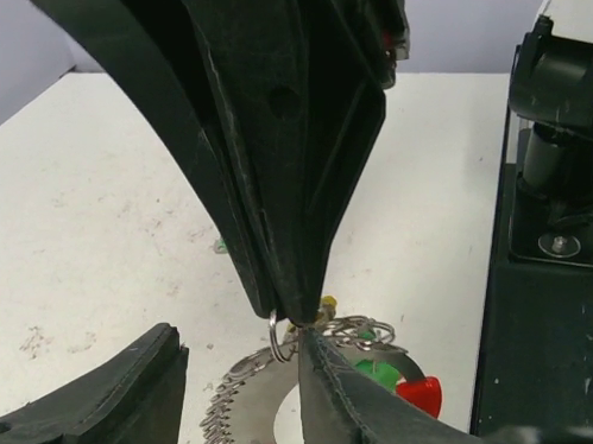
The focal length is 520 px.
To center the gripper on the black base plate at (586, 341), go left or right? Right
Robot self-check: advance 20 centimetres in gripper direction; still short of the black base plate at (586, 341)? No
